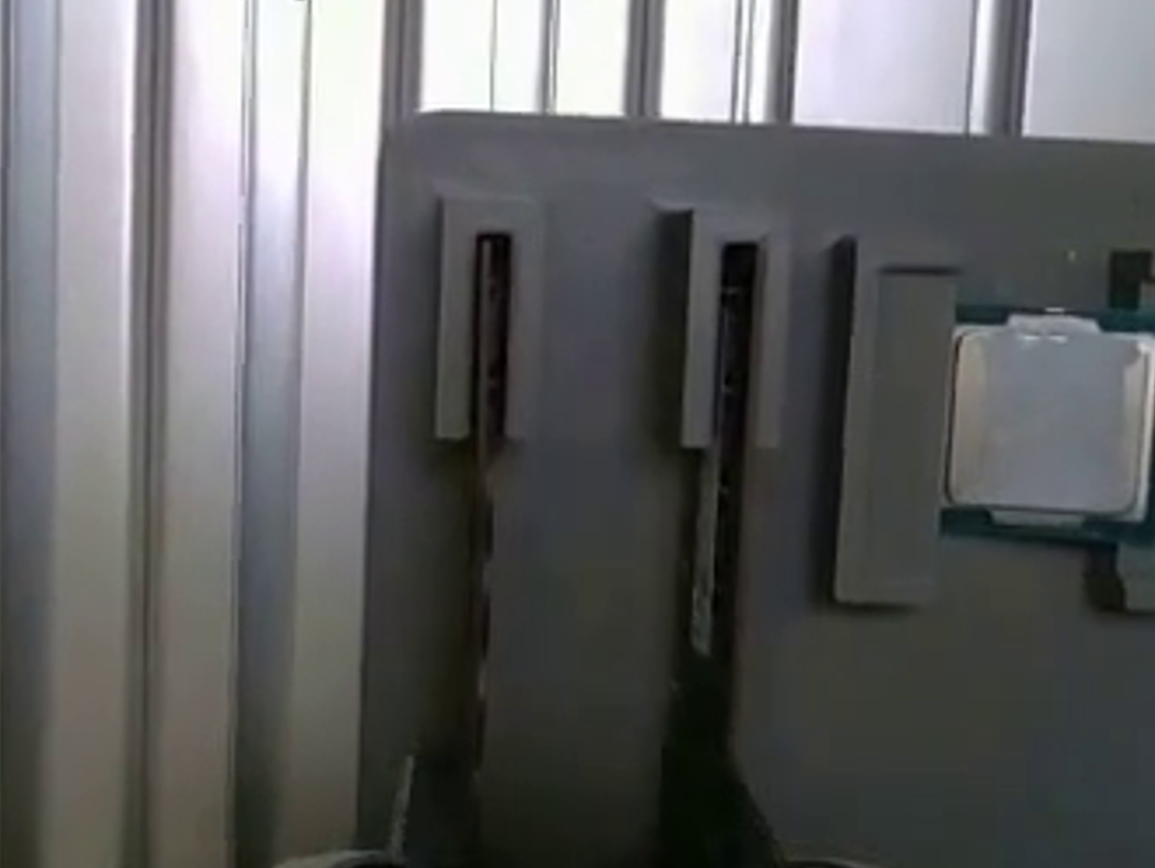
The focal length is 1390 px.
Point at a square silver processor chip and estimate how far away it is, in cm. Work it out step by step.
Location: (1062, 393)
Edges: (1050, 521), (1062, 312)
Apparent size = √((1062 − 1050)² + (521 − 312)²) = 209 px
Real size ≈ 3.3 cm
Depth = focal length × real size ÷ apparent size = 1390 × 3.3 ÷ 209 = 21.9 cm
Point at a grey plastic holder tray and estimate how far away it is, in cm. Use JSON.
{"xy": [974, 715], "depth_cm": 23.0}
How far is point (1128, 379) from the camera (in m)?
0.215
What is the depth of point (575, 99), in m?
0.226
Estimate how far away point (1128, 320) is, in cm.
21.6
